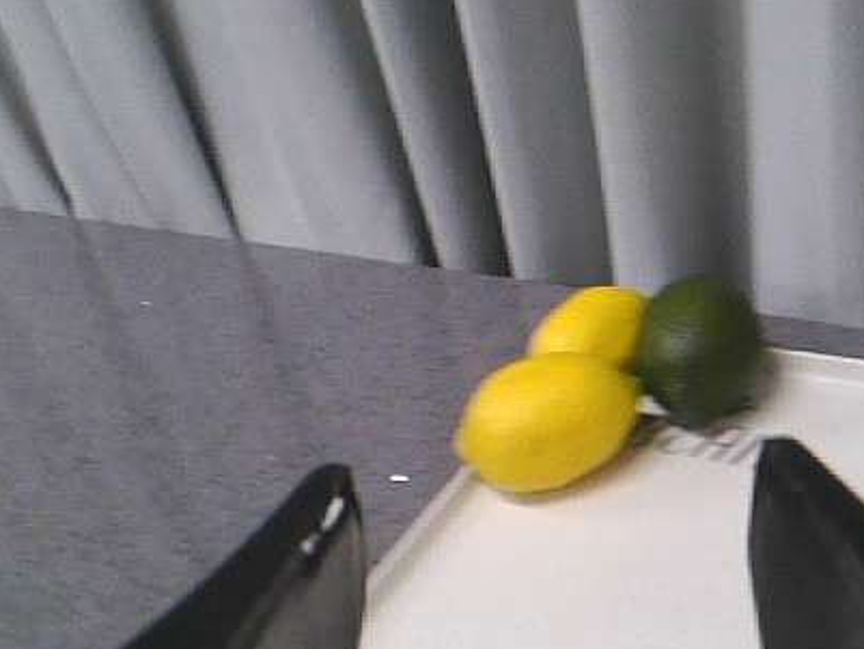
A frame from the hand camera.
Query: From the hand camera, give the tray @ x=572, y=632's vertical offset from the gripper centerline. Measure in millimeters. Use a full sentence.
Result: Seen from the wrist camera, the tray @ x=572, y=632 sits off the gripper axis vertically, at 240mm down.
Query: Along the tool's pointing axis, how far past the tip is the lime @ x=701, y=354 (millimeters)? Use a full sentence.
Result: The fingertips would draw even with the lime @ x=701, y=354 after a forward move of 369mm.
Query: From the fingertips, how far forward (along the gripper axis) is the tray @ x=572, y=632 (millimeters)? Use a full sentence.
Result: Along the tool axis, the tray @ x=572, y=632 sits beyond the tool tip by 264mm.
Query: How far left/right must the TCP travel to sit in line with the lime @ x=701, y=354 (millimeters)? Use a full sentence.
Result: To be in line with the lime @ x=701, y=354, the fingertips should slide 72mm to the right.
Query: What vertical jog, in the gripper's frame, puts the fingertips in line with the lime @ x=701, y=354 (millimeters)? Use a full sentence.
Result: The gripper's vertical error to the lime @ x=701, y=354, expressed in its own frame, is 162mm down.
